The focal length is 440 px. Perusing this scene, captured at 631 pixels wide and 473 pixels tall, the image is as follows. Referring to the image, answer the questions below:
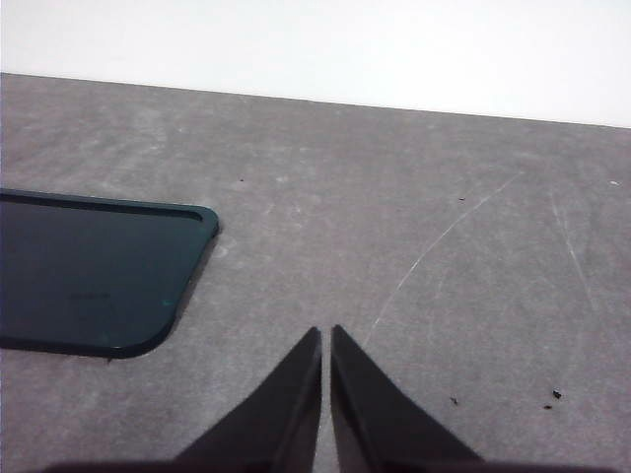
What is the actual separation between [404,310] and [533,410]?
0.096 m

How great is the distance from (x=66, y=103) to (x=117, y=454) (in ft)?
1.742

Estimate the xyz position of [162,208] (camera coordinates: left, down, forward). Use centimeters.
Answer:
(13.8, -2.3, 38.1)

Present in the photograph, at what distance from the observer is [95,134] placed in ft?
1.692

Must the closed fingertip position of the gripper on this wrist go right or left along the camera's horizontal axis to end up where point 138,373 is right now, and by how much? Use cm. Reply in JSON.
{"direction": "left", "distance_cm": 10.3}

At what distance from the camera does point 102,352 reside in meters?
0.253

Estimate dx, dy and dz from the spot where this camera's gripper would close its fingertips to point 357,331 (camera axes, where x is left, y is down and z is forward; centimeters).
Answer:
(-2.1, 3.3, 16.3)

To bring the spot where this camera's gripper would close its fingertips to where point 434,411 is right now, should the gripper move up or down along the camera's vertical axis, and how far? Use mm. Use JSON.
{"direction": "down", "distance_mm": 65}

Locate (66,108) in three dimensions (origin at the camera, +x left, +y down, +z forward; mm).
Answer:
(331, -163, 576)

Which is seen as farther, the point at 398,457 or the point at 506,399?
the point at 506,399

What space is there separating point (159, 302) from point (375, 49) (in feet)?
1.638

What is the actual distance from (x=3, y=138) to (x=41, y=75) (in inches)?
9.94

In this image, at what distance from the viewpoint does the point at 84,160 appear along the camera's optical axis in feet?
1.508

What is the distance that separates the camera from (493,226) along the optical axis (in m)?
0.412

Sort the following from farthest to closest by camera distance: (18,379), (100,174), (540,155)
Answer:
(540,155), (100,174), (18,379)

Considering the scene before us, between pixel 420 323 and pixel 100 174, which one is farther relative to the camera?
pixel 100 174

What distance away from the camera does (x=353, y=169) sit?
491mm

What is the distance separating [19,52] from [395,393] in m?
0.806

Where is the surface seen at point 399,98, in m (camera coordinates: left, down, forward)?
(-0.115, -0.207, 0.672)

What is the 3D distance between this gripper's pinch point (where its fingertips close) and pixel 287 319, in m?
0.170

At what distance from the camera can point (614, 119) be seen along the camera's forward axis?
67.3 cm

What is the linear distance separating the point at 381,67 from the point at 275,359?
0.514 m

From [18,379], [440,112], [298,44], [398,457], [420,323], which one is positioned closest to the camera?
[398,457]

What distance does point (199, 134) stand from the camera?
1.775 ft

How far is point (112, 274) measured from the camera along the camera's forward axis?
12.16 inches

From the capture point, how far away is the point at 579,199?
473mm

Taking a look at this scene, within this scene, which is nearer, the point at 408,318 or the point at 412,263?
the point at 408,318
